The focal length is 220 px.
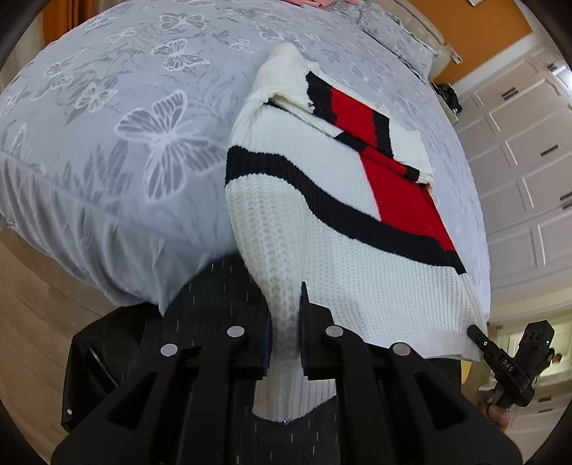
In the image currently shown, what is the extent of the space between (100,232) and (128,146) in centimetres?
10.3

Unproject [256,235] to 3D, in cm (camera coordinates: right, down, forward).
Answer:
(-1.7, 0.2, 12.7)

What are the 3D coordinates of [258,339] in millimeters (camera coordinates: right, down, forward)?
(-10, 40, 74)

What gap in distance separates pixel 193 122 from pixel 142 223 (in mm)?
137

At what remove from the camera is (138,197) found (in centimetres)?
18.9

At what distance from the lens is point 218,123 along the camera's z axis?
0.25 m

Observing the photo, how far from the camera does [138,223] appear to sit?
0.626 ft

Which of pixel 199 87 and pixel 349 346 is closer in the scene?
pixel 349 346

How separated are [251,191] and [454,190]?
29.48 inches

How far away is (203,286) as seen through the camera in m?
0.17

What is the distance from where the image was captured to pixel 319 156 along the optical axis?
0.26 m

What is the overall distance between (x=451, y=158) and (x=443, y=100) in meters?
1.48

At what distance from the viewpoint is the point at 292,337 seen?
98 millimetres

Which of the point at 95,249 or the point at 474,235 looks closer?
the point at 95,249

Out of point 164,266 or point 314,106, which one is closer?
point 164,266

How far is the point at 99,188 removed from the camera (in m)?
0.17

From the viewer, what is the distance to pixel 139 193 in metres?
0.19
